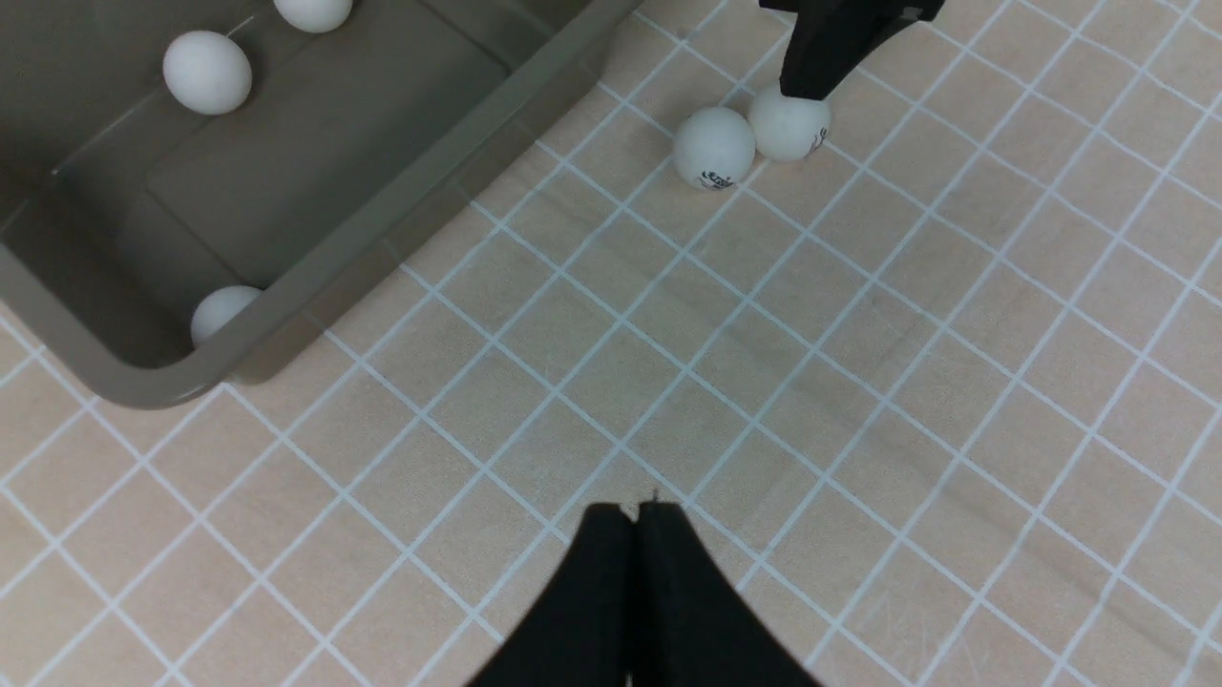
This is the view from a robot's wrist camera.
breadth of the ball near (714, 141) - 3.8cm
the ball near (714, 141) depth (from camera) - 39.4cm
